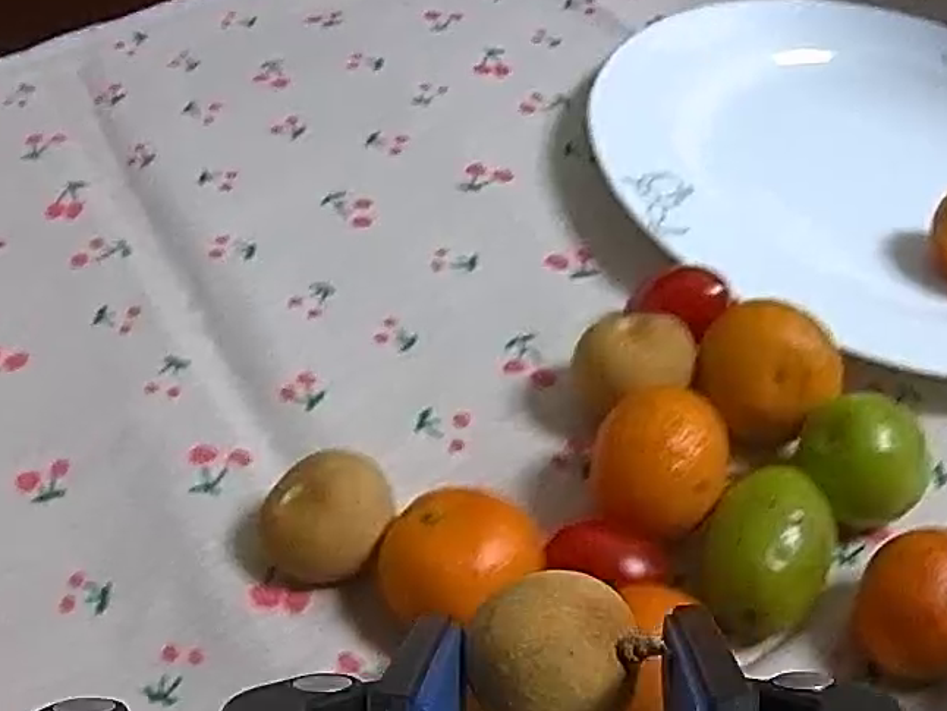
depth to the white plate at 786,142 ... 13.7in
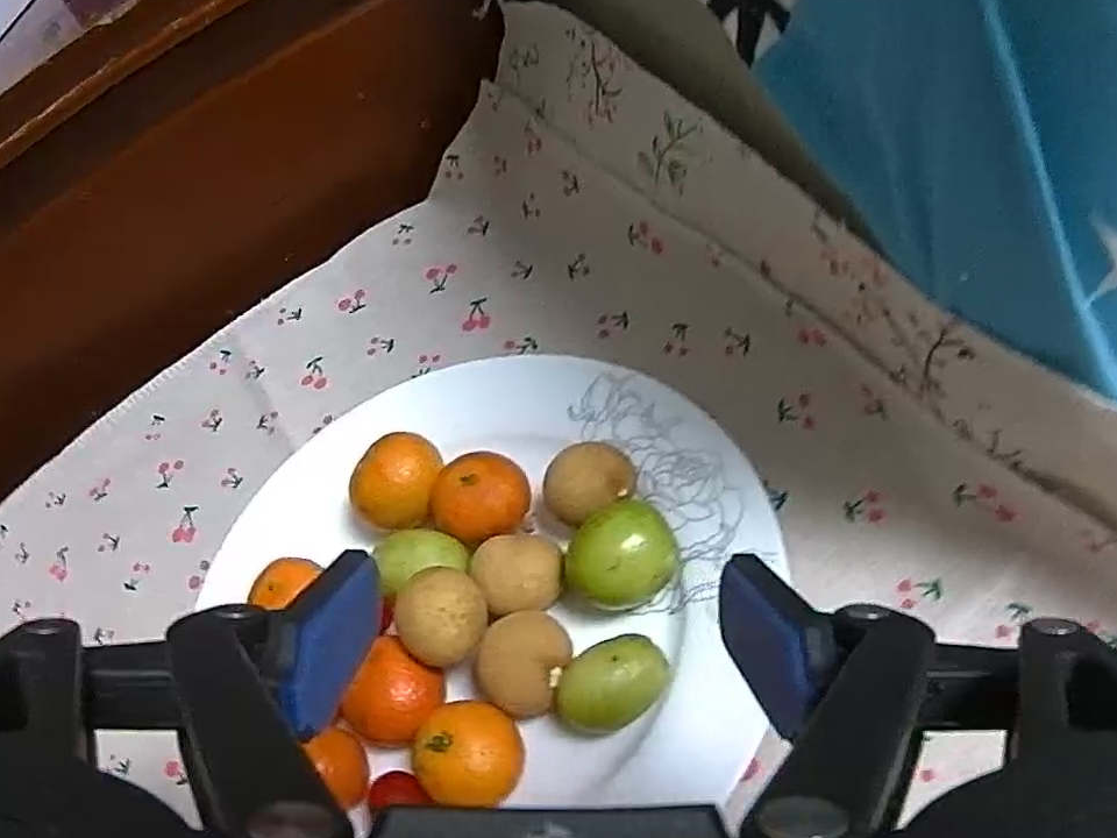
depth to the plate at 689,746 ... 8.3in
